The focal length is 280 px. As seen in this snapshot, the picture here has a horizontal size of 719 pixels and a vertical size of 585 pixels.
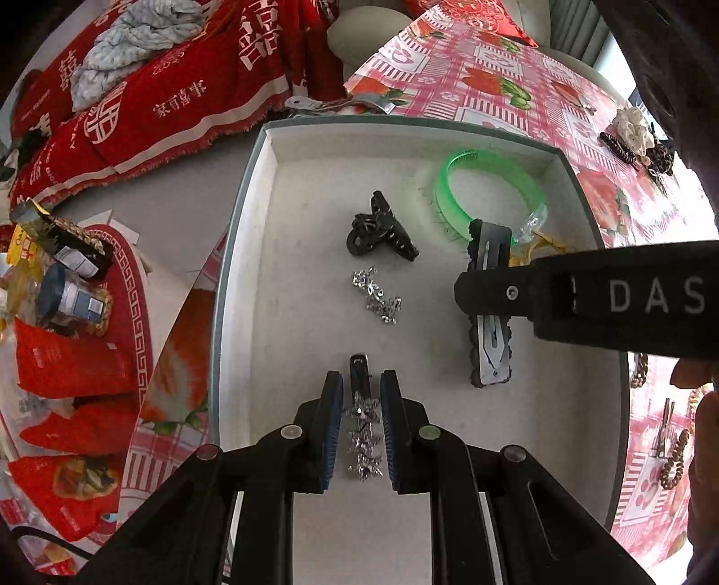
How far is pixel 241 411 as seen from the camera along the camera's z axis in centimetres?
11.8

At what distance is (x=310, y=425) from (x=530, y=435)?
11.8cm

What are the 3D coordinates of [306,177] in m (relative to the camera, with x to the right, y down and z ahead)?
(-0.036, -0.083, 0.161)

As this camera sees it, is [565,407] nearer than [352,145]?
Yes

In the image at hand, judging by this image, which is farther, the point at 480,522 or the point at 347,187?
the point at 347,187

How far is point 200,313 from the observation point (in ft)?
0.423

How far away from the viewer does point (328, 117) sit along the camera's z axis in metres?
0.139

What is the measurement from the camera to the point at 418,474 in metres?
0.065

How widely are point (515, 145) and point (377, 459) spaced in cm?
20.9

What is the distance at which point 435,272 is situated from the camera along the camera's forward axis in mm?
142

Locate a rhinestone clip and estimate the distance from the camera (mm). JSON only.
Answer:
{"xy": [363, 432], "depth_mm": 121}

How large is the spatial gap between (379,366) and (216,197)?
0.925m

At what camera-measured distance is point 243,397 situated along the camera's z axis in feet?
0.400

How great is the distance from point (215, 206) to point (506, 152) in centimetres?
89.5

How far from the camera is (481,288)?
4.06 inches

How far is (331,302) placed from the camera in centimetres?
13.9

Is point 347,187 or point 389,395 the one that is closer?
point 389,395

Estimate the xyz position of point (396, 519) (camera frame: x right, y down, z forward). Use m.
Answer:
(0.017, 0.106, 0.109)
